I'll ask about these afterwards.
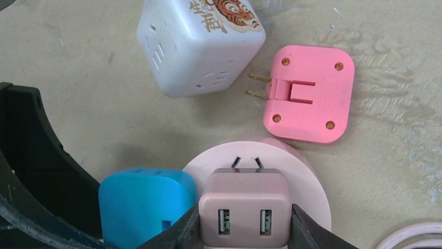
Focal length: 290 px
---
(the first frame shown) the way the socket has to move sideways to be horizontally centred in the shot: left.
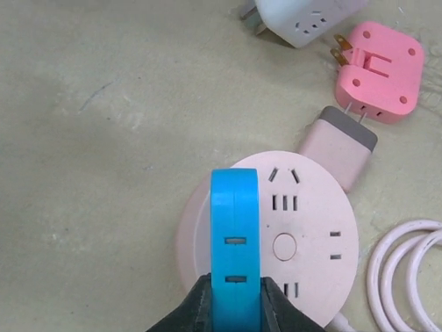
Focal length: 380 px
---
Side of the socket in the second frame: right.
